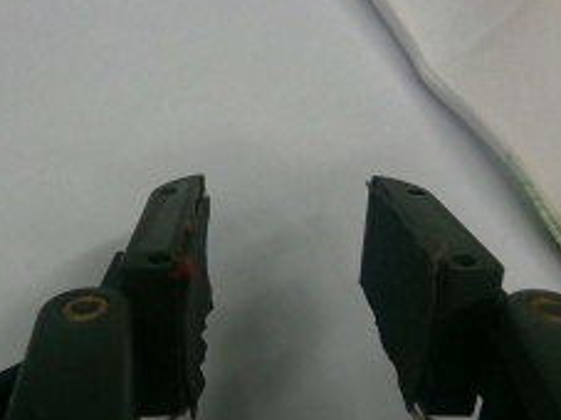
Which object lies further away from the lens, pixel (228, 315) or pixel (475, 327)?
pixel (228, 315)

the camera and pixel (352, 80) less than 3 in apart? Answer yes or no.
No.

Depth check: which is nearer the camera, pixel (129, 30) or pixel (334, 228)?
pixel (334, 228)

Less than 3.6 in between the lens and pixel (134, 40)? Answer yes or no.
No.

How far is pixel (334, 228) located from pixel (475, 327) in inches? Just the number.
2.7

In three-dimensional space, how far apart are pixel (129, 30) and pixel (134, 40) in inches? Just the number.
0.2

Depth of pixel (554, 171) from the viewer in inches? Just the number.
6.0

